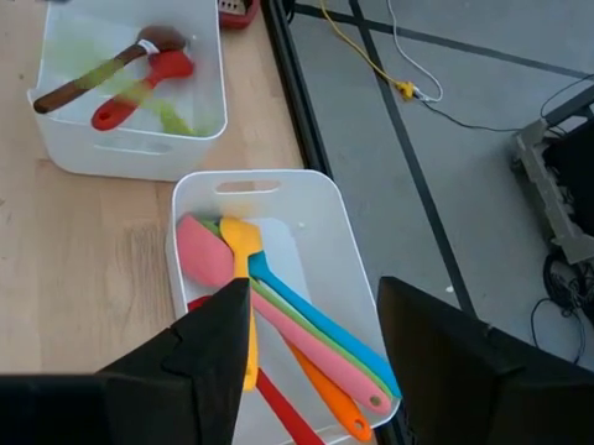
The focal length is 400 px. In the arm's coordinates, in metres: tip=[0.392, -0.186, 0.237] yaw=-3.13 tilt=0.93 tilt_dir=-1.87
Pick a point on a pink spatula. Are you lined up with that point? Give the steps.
Pink spatula: at (207, 252)
Spot straight below the gripper: (169, 394)
Offset right in the picture ≈ 0.009 m
Offset up in the picture ≈ 0.100 m
Picture right, in the arm's axes = (cos(yaw), sin(yaw)) = (cos(-3.13), sin(-3.13)) = (-1.000, -0.012)
Picture up, in the arm's axes = (-sin(yaw), cos(yaw)) = (0.012, -1.000)
Move = offset right × picture right + offset up × picture up = 0.009 × (-1.000, -0.012) + 0.100 × (0.012, -1.000) = (-0.008, -0.100) m
Target = tip + move = (0.392, -0.186) + (-0.008, -0.100) = (0.384, -0.286) m
Length of the move = √((-0.008)² + (-0.100)²) = 0.100 m
Lined up (within 0.02 m)? 0.100 ≥ 0.02, so no
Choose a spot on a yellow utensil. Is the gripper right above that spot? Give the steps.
Yellow utensil: at (239, 241)
Spot straight below the gripper: (169, 394)
Offset right in the picture ≈ 0.033 m
Offset up in the picture ≈ 0.111 m
Picture right, in the arm's axes = (cos(yaw), sin(yaw)) = (cos(-3.13), sin(-3.13)) = (-1.000, -0.012)
Picture up, in the arm's axes = (-sin(yaw), cos(yaw)) = (0.012, -1.000)
Move = offset right × picture right + offset up × picture up = 0.033 × (-1.000, -0.012) + 0.111 × (0.012, -1.000) = (-0.032, -0.111) m
Target = tip + move = (0.392, -0.186) + (-0.032, -0.111) = (0.360, -0.297) m
Length of the move = √((-0.032)² + (-0.111)²) = 0.116 m
Lined up (within 0.02 m)? 0.116 ≥ 0.02, so no
